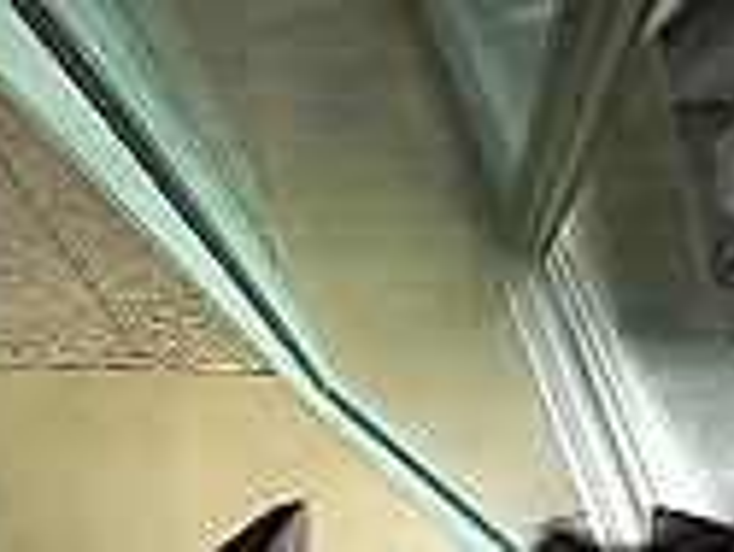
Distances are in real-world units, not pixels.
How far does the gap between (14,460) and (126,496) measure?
0.997ft

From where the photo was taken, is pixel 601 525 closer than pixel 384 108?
Yes

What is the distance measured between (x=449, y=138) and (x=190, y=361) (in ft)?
2.834

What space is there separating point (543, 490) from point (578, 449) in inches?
4.32

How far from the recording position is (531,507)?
103.1 cm

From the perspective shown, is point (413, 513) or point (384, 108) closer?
point (413, 513)

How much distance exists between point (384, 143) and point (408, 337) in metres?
0.539

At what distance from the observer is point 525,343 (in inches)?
46.65

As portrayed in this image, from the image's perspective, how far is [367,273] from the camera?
1.290 meters

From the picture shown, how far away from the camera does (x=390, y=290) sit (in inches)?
49.89

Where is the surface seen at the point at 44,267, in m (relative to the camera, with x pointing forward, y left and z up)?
(1.582, 0.908, 0.025)

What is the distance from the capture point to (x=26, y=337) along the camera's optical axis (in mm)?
1433

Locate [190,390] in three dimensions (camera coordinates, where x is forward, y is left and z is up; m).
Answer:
(1.230, 0.392, -0.258)

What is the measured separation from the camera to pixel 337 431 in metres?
1.169

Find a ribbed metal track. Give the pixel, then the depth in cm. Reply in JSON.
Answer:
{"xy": [566, 396], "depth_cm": 109.8}

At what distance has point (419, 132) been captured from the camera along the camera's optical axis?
1.440m

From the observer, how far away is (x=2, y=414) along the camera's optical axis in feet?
4.235
